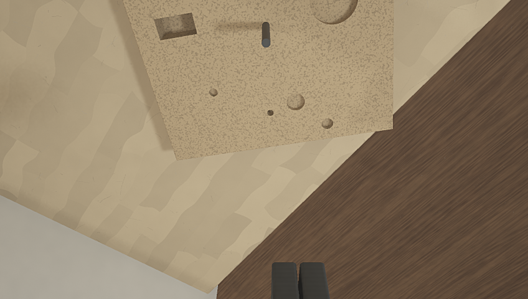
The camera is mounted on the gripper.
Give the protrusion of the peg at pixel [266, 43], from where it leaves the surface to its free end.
Roughly 4.5 centimeters.
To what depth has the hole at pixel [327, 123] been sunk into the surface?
Roughly 0.5 centimeters.
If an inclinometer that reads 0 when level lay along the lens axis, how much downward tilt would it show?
Roughly 59°.
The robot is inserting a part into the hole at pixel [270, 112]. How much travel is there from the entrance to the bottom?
Roughly 0.6 centimeters.
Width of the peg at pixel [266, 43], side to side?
Roughly 0.5 centimeters.
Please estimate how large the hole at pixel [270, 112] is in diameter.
Roughly 0.5 centimeters.
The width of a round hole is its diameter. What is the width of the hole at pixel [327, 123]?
Roughly 0.9 centimeters.
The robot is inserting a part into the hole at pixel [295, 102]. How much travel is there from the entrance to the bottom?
Roughly 0.5 centimeters.
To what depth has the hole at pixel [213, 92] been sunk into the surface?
Roughly 0.4 centimeters.
